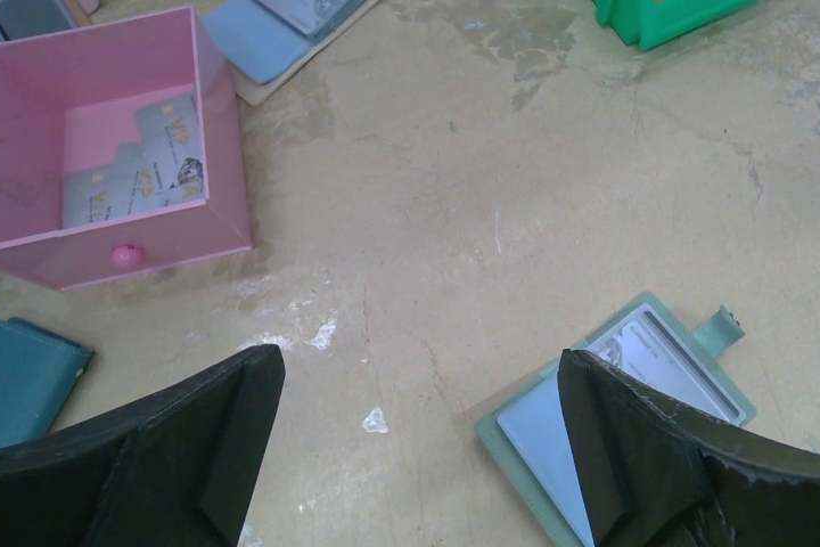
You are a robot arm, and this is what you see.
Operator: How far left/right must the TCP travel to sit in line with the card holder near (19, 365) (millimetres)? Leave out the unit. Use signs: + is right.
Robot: -275
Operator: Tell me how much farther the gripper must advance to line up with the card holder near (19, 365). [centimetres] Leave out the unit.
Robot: 9.1
